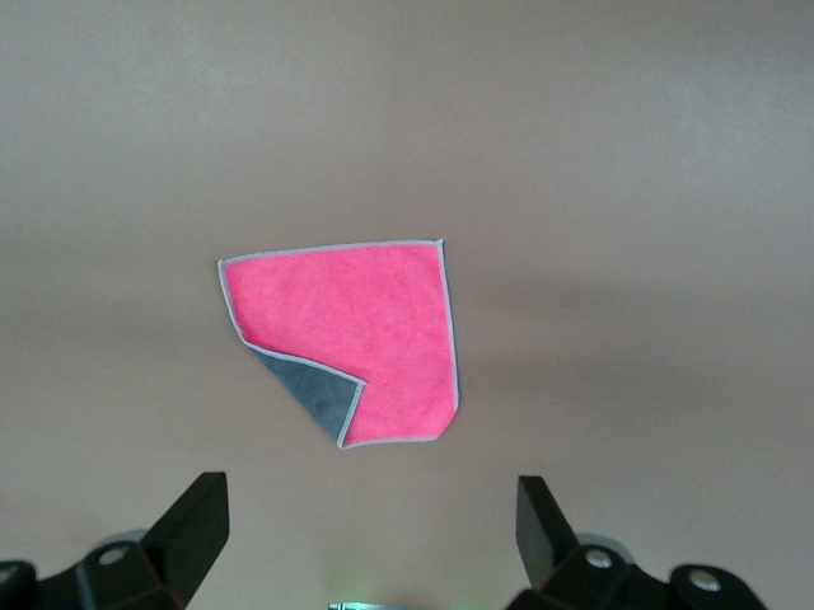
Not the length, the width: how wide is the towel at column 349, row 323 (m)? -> 0.224 m
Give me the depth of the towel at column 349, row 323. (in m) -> 0.545 m
